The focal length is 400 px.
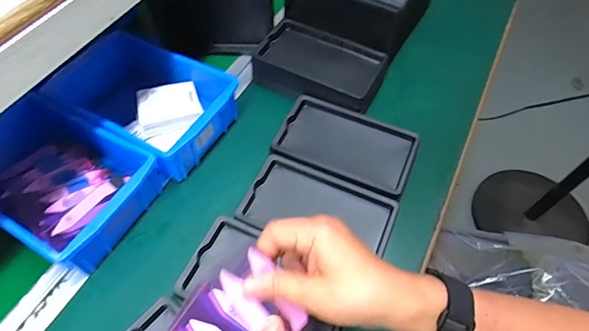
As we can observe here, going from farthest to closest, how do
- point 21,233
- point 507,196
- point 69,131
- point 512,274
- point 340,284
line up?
point 507,196 → point 512,274 → point 69,131 → point 21,233 → point 340,284

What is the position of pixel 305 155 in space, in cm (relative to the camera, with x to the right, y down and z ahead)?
(1.3, -1.1, 46.6)

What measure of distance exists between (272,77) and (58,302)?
1.149ft

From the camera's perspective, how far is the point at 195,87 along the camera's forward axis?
51.0 cm

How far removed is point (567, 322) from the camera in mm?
312

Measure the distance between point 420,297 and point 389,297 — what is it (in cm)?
2.4

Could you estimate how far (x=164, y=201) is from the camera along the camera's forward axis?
1.480 ft

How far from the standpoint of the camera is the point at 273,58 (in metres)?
0.53

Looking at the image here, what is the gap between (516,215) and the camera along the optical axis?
3.940 ft

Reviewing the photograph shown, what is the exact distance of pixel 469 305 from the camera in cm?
29.1

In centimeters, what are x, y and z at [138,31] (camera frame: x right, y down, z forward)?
(-22.0, -18.8, 56.8)

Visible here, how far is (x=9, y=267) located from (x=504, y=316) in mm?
497

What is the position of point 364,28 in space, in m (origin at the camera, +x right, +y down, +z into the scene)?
(0.091, -0.177, 0.522)

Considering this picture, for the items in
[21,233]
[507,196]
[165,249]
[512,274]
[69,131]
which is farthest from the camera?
[507,196]

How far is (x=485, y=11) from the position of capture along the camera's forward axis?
0.70 metres

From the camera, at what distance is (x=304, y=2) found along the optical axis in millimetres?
546

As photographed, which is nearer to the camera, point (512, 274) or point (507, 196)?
point (512, 274)

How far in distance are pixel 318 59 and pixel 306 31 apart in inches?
2.16

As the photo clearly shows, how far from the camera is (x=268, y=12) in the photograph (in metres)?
0.57

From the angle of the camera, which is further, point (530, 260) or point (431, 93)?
point (431, 93)

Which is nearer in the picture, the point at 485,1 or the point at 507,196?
the point at 485,1

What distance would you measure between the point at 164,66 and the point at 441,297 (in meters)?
0.42

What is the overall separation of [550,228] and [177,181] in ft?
3.92
